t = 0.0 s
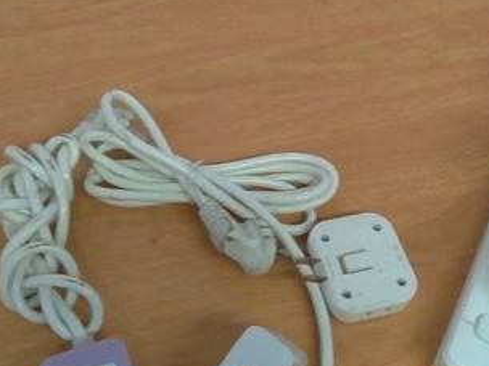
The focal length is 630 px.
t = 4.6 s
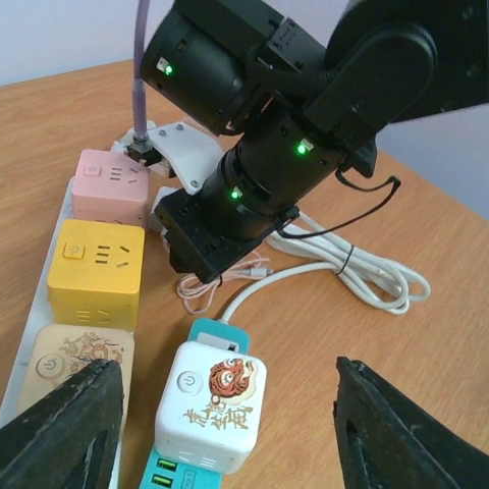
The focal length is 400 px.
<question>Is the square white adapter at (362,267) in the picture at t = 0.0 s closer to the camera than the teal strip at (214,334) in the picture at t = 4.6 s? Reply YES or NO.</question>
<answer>NO.</answer>
